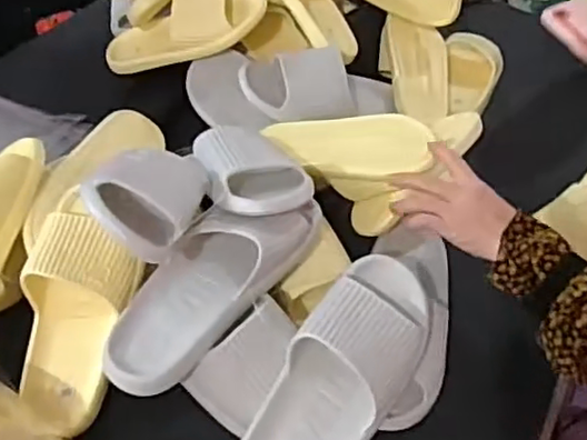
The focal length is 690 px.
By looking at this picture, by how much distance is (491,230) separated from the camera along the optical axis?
744mm

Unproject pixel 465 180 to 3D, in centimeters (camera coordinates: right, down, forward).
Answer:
(19.1, -4.5, 76.7)

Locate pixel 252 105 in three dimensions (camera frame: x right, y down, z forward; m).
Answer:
(-0.054, -0.157, 0.929)

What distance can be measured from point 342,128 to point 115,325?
1.176ft

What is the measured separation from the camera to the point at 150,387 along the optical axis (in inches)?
25.53

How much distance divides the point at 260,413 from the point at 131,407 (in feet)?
0.431

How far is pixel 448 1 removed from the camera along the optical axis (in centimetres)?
103.3

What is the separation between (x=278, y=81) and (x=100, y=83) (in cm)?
37.0

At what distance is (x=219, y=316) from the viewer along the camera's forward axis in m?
0.676

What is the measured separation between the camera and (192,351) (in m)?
0.667

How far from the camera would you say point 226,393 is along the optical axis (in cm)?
67.8

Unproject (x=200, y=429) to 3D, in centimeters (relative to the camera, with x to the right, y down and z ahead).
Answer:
(-8.8, 19.9, 67.7)

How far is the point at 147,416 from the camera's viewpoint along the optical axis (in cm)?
68.2

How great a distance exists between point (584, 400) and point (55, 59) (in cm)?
94.4

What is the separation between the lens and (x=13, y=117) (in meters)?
0.986

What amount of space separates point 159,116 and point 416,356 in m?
0.509

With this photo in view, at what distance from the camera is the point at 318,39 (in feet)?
3.207

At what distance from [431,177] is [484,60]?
16.73 inches
